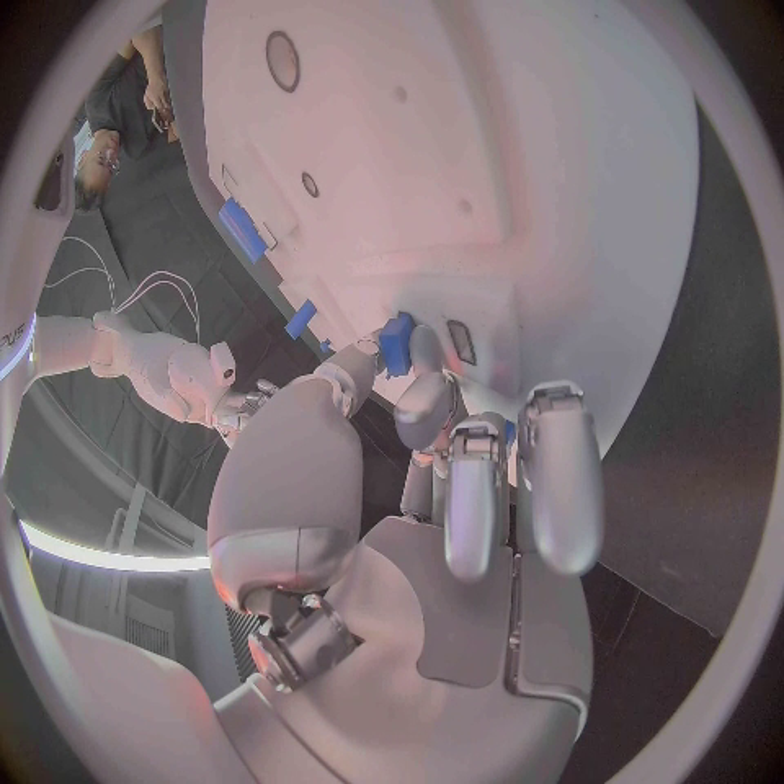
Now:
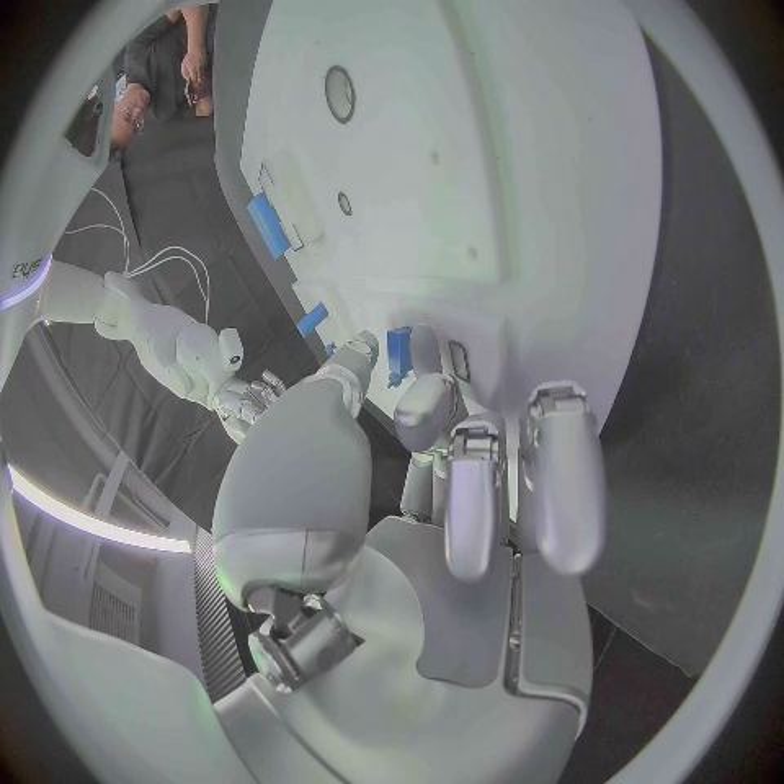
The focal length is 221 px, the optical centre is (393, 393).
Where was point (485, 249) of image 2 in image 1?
[481, 198]
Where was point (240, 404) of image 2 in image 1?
[238, 417]
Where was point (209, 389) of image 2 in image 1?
[207, 408]
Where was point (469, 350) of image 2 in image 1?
[472, 328]
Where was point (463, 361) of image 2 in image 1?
[466, 342]
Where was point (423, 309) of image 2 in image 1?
[414, 288]
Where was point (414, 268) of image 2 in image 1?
[396, 241]
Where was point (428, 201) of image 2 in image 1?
[402, 154]
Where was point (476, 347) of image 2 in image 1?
[480, 323]
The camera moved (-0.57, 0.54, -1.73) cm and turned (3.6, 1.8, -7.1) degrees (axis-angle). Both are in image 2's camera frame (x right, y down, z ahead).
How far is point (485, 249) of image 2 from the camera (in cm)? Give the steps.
Match in image 1: (481, 198)
Lens distortion: too large to triangulate
Depth by eye: about 7.0 cm
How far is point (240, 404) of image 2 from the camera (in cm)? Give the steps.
Match in image 1: (238, 417)
Lens distortion: too large to triangulate
Depth by eye: about 28.2 cm
